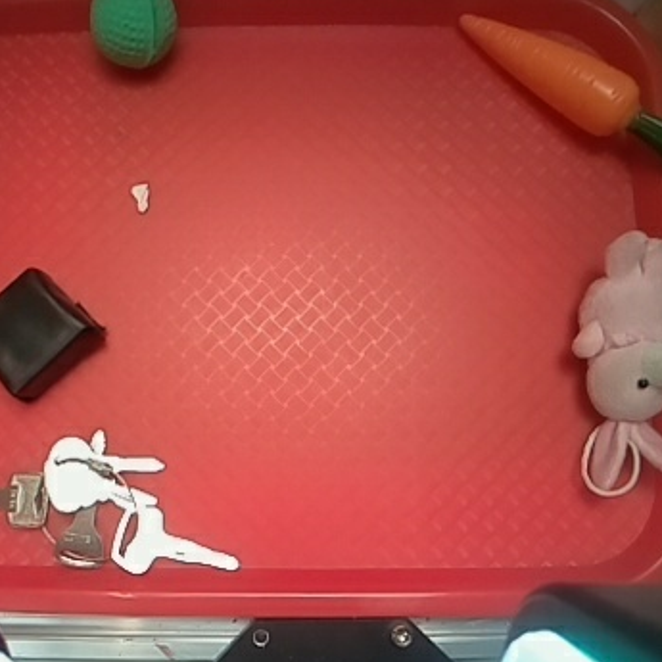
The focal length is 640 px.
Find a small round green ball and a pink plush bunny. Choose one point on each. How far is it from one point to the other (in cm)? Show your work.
Small round green ball: at (131, 18), depth ≈ 31.1 cm
Pink plush bunny: at (638, 355), depth ≈ 30.0 cm
Offset in the image plane ≈ 30.3 cm
Depth offset = 31.1 - 30.0 = 1.1 cm
Total distance = √(offset in the image plane² + depth offset²) = √(30.3² + 1.1²) = 30.3 cm
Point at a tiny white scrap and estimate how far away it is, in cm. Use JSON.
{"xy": [141, 194], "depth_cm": 33.1}
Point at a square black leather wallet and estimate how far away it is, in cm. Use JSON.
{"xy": [31, 331], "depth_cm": 31.1}
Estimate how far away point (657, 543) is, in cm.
30.9
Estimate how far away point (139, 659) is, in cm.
32.1
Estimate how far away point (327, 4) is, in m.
0.328
